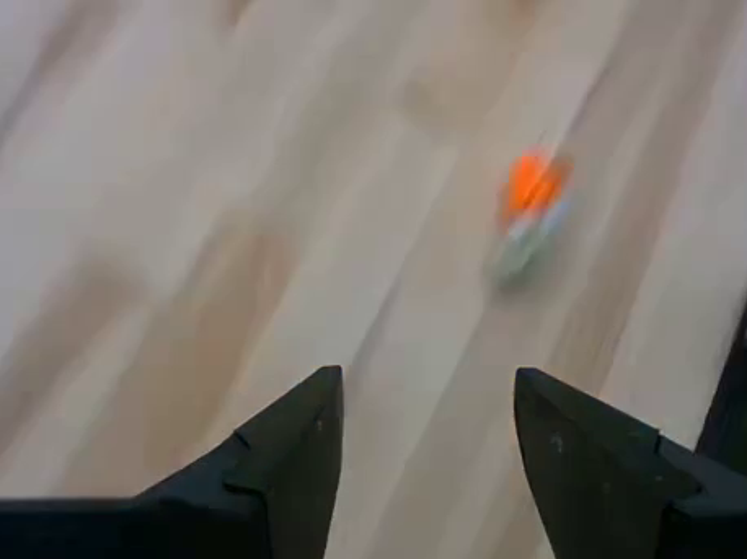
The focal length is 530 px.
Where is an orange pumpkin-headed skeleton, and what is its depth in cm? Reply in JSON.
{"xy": [535, 186], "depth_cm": 26.7}
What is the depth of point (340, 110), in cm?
26.6
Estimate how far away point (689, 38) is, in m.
0.315
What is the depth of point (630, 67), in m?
0.304
